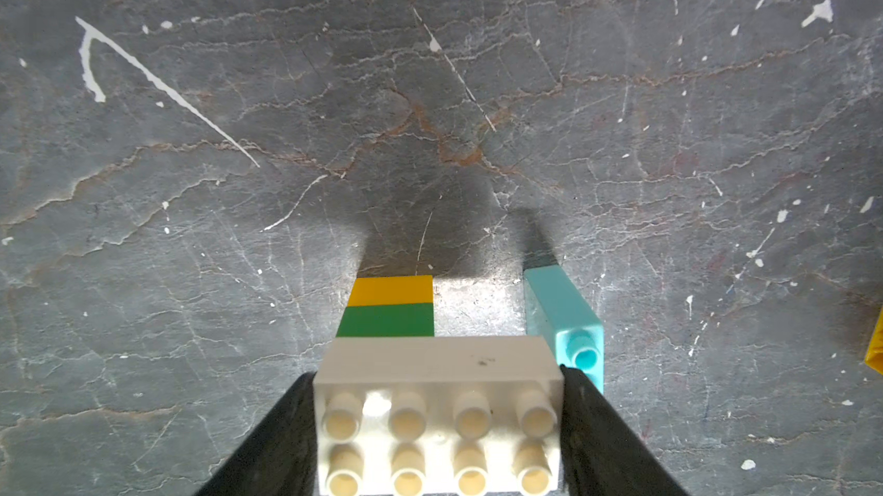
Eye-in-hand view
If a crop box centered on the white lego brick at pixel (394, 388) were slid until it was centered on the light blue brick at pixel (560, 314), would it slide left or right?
right
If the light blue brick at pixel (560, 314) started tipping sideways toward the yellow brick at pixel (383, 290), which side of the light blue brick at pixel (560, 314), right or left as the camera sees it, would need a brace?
left
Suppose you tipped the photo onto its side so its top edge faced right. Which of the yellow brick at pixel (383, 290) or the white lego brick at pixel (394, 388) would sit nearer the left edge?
the white lego brick
